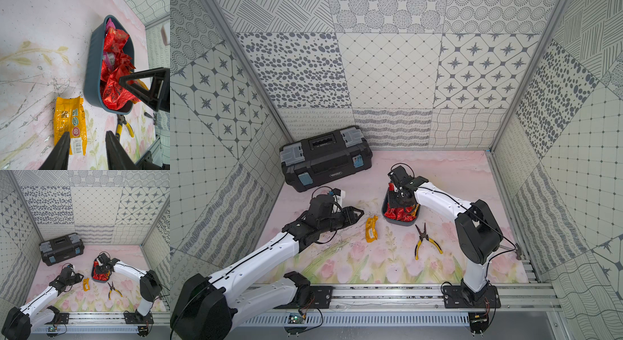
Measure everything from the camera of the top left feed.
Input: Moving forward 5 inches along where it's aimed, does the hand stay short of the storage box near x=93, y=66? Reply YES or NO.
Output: YES.
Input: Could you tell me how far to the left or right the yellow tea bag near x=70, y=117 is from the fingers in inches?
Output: Should be 1.3 inches left.
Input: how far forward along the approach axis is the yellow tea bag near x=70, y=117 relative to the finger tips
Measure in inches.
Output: Around 2.9 inches to go.
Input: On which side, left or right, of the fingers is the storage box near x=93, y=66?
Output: The storage box near x=93, y=66? right.
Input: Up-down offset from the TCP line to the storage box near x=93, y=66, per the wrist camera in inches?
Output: 0.7 inches up in the tool frame.
